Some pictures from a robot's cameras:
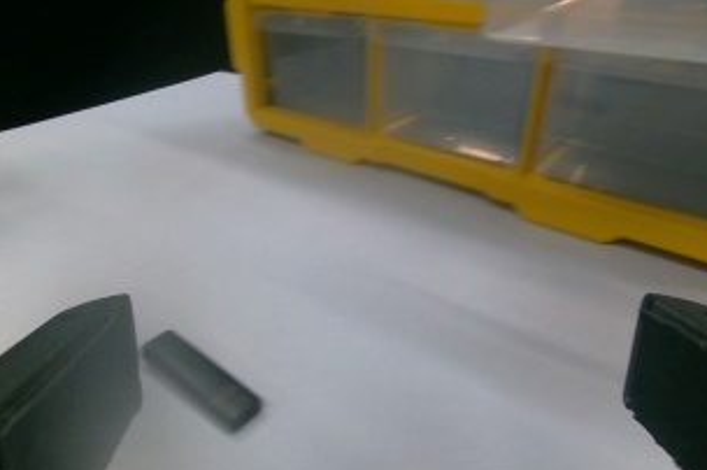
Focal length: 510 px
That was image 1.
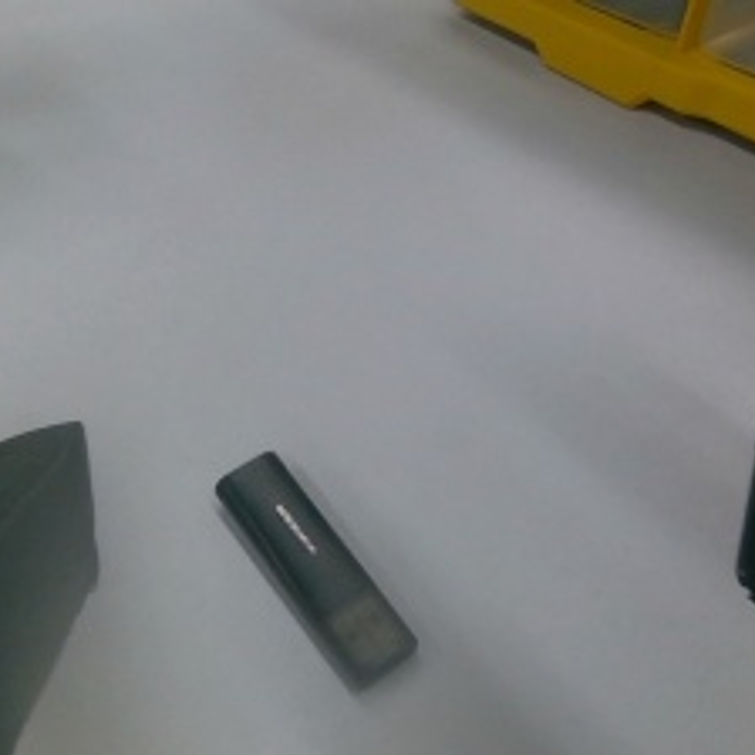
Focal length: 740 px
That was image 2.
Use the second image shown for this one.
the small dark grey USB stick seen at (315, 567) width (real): 19 mm
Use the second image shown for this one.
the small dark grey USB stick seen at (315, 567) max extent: 62 mm
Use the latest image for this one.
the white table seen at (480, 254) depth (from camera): 246 mm
